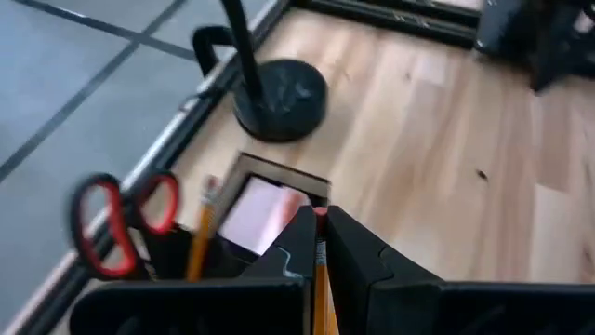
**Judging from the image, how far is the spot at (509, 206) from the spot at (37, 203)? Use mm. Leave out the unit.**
1728

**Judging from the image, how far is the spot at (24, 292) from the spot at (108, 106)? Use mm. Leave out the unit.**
935

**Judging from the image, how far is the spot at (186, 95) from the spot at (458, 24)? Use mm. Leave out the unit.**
1447

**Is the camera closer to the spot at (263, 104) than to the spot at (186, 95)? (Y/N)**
Y

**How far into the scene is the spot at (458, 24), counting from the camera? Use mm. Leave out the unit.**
467

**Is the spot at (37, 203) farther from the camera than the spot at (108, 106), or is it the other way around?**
spot at (108, 106)

